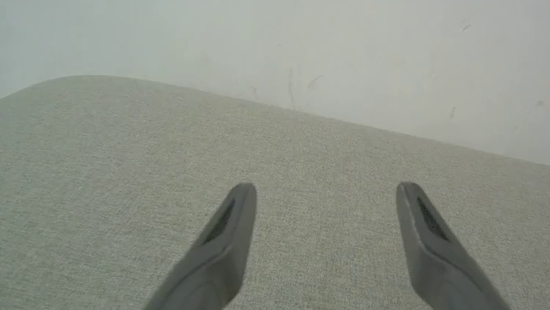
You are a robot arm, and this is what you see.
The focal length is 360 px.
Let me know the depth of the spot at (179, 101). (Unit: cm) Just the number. 43.5
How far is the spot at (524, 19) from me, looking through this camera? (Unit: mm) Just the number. 451
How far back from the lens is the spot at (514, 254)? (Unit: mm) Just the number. 251
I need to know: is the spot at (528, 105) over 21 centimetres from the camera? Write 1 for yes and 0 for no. 1
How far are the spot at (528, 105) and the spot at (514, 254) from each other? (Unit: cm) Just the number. 37.5
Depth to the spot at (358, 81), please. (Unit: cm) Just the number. 56.3
